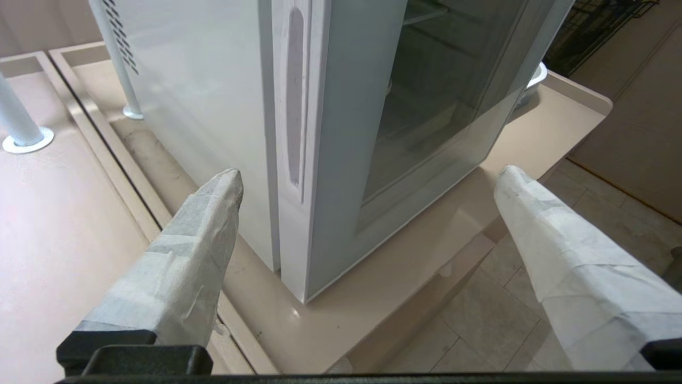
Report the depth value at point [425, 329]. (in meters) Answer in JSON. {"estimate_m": 1.349}
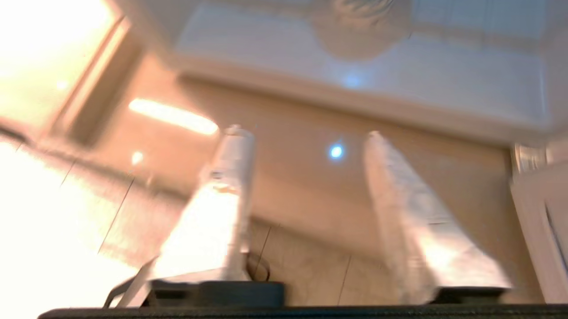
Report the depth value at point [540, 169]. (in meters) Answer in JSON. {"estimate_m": 0.198}
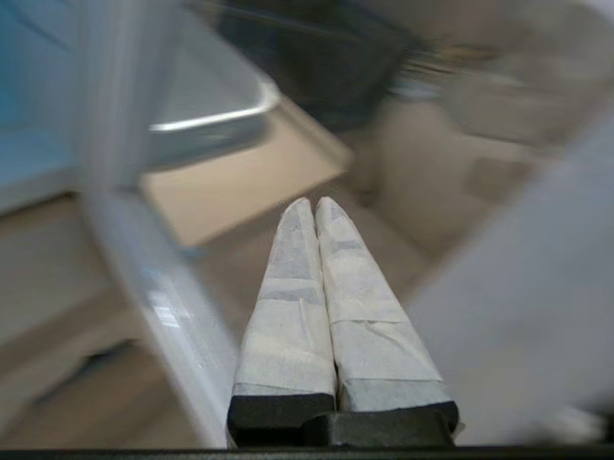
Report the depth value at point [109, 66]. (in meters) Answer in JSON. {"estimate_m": 0.353}
